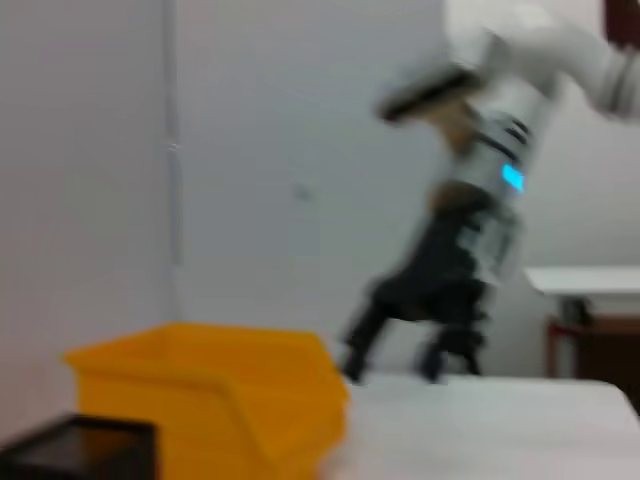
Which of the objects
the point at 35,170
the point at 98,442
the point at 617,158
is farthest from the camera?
the point at 617,158

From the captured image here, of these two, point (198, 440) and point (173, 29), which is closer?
point (198, 440)

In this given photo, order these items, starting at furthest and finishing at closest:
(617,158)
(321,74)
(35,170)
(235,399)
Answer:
(617,158) → (321,74) → (35,170) → (235,399)

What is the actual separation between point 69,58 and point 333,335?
499 mm

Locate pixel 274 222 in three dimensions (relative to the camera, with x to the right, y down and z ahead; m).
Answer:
(-0.057, -0.030, 0.896)

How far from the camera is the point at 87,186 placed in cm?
72.4

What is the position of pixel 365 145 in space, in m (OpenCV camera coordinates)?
(0.073, -0.137, 0.853)

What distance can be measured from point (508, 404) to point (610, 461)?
16.1 centimetres

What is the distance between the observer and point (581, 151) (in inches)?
106.95

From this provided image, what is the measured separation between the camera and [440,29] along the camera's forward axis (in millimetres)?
817

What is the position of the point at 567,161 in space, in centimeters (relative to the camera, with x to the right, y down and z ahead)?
(113.0, -36.3, 273.3)

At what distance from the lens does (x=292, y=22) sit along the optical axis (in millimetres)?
867

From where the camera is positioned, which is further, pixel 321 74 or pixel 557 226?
pixel 557 226

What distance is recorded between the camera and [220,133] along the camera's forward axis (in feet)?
2.965

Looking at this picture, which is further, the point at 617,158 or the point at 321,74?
the point at 617,158

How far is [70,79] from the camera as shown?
696 millimetres

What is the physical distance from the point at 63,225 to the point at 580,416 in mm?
597

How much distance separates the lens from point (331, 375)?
1.840 ft

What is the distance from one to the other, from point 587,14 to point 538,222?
0.903 meters

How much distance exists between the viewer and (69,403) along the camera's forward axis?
2.269ft

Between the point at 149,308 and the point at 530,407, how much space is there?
51.0cm

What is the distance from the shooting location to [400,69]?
0.836 meters

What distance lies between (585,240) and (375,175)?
86.61 inches
